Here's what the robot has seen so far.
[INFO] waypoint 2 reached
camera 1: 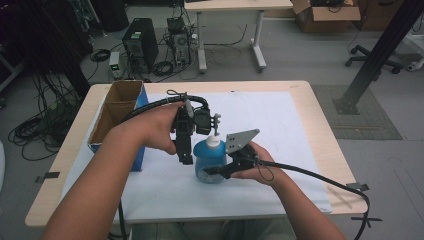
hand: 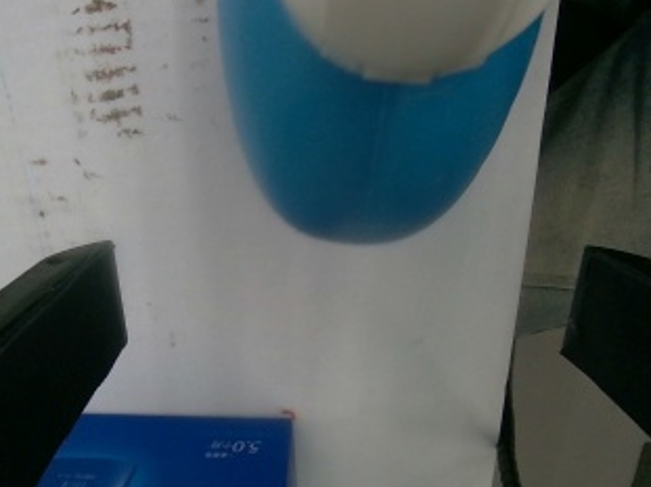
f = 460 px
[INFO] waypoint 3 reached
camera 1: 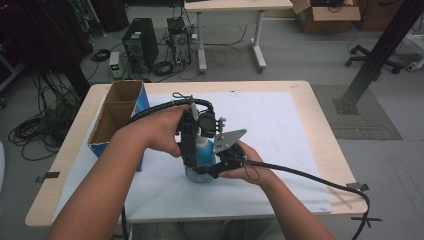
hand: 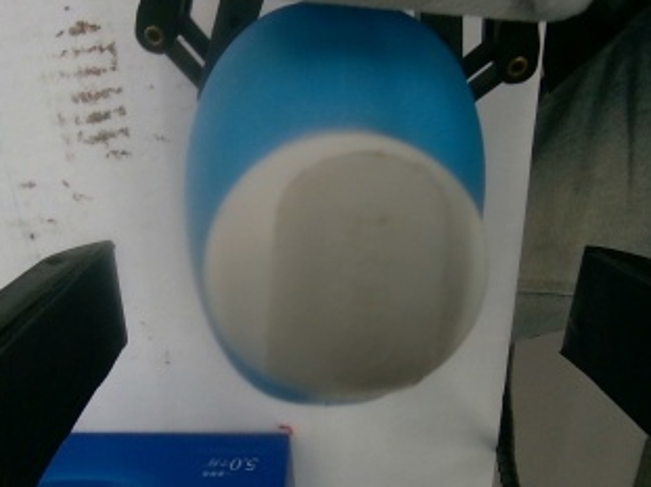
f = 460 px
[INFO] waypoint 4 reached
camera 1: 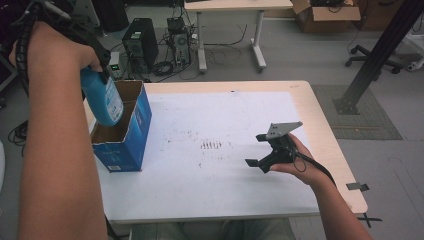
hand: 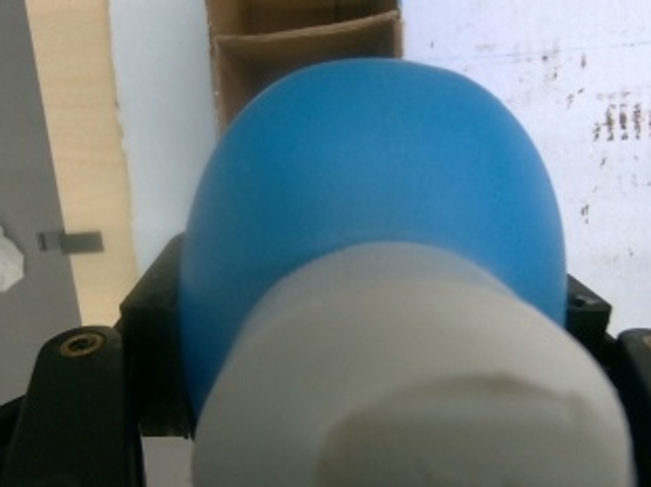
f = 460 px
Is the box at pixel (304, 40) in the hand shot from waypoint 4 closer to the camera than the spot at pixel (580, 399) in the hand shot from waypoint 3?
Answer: yep
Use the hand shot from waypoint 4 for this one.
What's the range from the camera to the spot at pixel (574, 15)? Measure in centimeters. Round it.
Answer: about 38 cm
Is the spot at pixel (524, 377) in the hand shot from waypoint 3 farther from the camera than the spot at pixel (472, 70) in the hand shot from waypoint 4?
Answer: yep
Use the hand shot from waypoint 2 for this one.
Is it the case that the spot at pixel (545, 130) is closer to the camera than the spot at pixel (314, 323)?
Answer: nope
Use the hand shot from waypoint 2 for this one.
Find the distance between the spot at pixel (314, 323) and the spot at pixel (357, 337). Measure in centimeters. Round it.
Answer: about 3 cm
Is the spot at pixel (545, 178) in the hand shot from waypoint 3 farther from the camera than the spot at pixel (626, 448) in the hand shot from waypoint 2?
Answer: nope
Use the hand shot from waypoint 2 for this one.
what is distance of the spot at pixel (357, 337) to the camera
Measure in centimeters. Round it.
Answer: about 30 cm
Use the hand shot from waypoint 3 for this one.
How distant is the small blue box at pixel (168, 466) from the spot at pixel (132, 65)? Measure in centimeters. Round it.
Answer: about 24 cm
